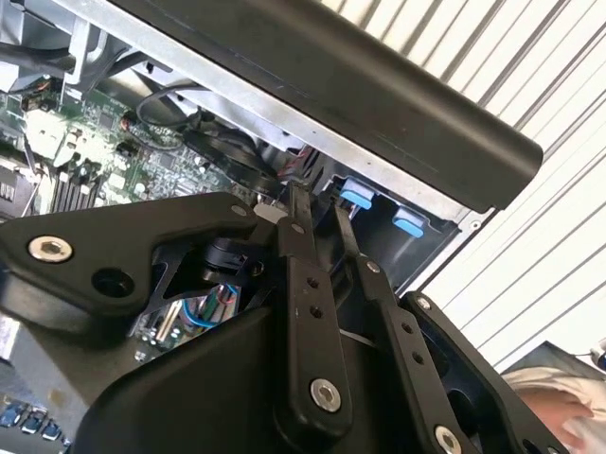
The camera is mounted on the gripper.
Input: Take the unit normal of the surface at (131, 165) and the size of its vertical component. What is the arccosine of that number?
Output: Approx. 3°
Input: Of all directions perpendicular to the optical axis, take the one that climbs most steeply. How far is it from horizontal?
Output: Approx. 32°
